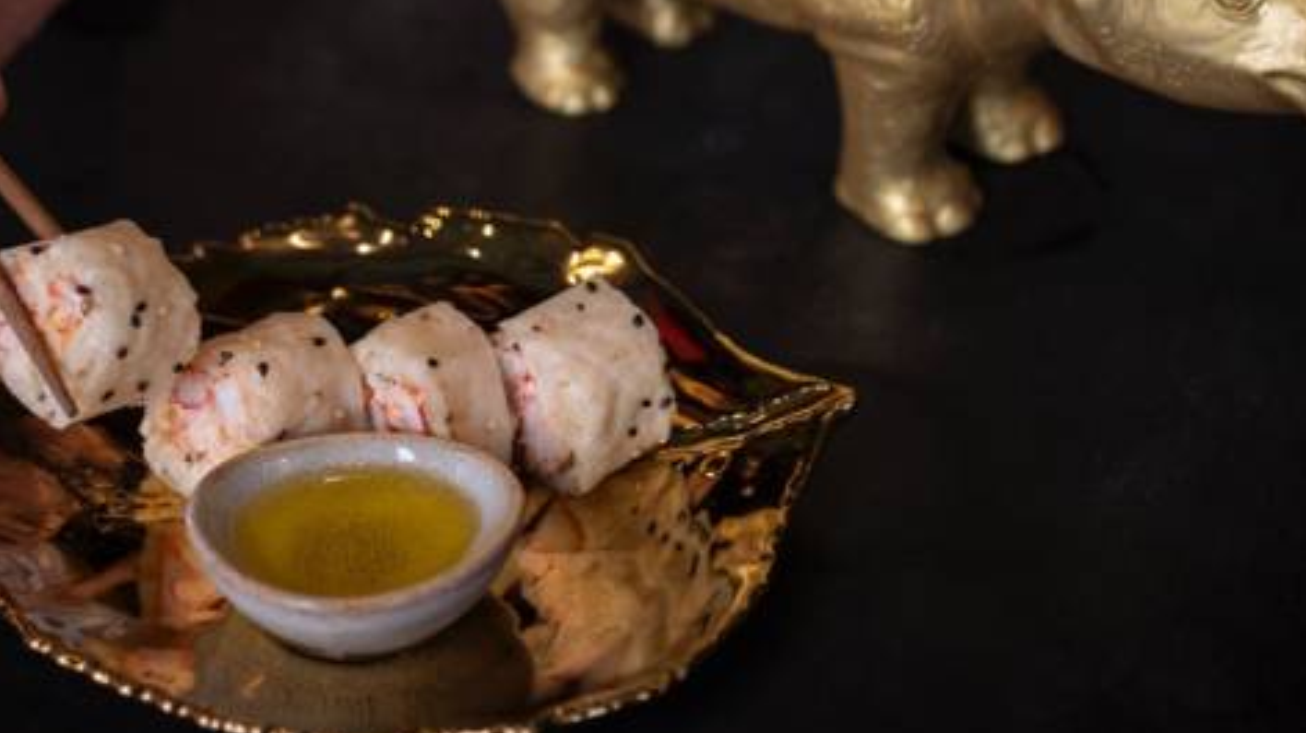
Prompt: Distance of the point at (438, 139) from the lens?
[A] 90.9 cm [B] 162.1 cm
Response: A

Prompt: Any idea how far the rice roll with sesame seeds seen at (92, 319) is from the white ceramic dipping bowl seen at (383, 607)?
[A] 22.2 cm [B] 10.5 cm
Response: B

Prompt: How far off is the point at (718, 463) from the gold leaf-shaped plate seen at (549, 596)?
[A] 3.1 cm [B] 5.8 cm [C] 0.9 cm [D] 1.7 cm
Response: B

